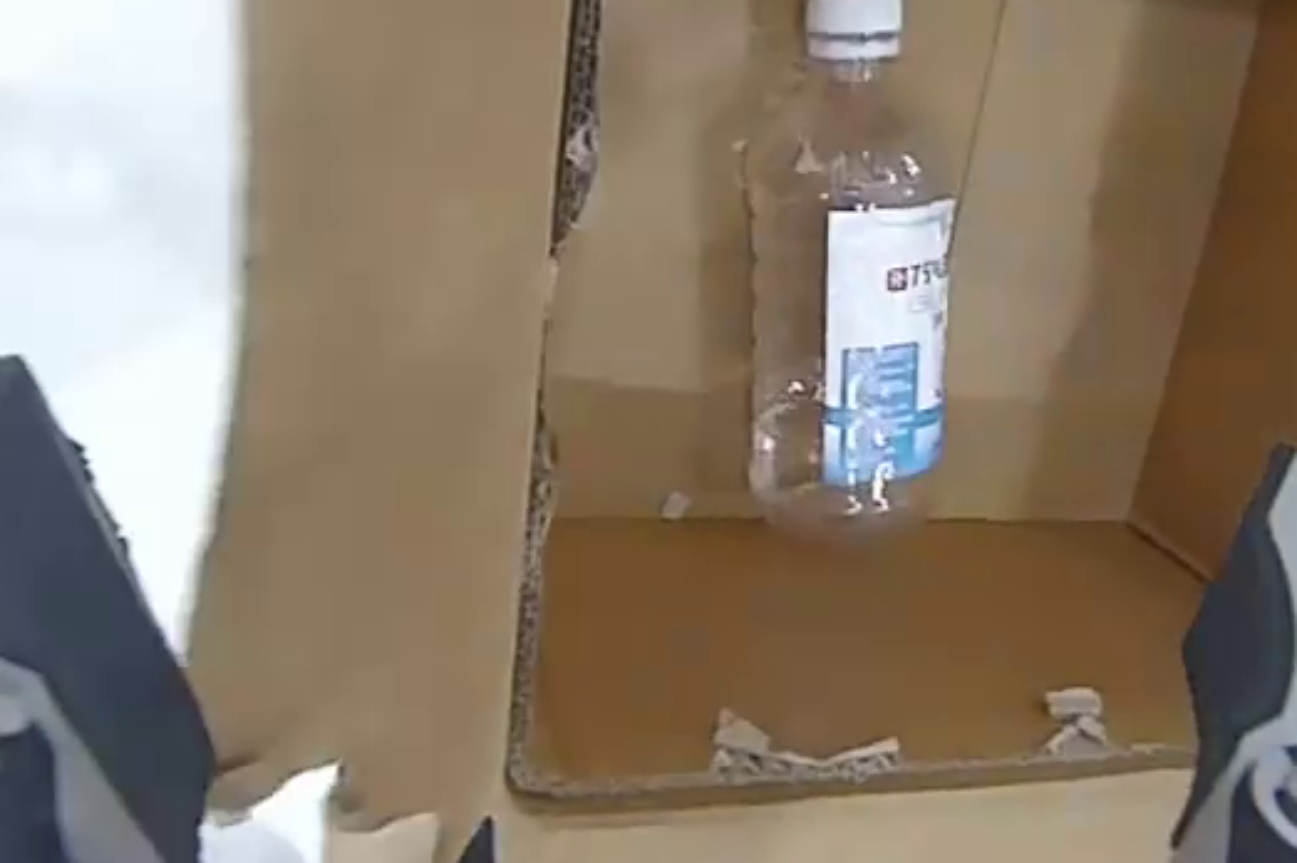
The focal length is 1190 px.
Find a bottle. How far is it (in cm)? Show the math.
Pixel: (846, 194)
Endpoints: (751, 262), (944, 259)
Apparent span = √((944 - 751)² + (262 - 259)²) = 193 px
Physical span ≈ 6.5 cm
Depth = focal length × physical span / apparent span = 1190 × 6.5 / 193 = 40.1 cm
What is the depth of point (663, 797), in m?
0.299
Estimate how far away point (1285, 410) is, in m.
0.431
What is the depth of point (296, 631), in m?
0.162
